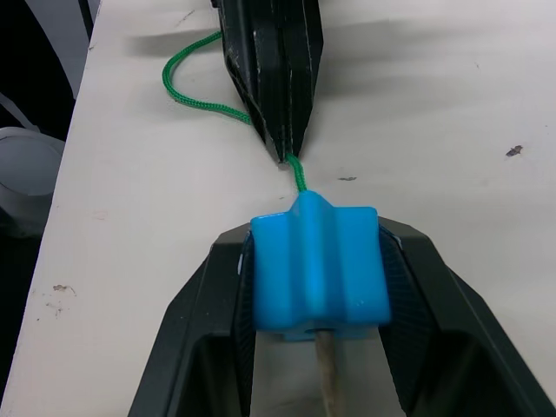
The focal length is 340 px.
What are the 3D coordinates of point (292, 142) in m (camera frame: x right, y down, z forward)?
(0.005, -0.021, 0.112)

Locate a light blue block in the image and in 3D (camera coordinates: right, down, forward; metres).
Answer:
(317, 269), at (0.008, 0.014, 0.072)

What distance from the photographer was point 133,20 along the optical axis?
15.8 cm

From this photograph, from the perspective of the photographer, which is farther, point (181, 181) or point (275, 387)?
point (181, 181)

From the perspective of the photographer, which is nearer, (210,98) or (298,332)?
(298,332)

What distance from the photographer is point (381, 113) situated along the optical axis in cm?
12.3

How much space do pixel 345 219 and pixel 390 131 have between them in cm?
5.3

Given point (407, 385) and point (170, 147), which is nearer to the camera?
point (407, 385)

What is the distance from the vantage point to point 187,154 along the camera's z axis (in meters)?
0.120

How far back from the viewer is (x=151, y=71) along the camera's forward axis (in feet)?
0.464

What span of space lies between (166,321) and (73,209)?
0.232ft

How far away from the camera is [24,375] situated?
8.7cm

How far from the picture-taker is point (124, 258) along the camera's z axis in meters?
0.102

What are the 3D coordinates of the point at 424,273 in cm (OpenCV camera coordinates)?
(2.8, 1.3, 6.5)

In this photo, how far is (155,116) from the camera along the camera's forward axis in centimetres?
12.9

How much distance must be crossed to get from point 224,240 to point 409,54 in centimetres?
11.3

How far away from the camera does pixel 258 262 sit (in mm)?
78
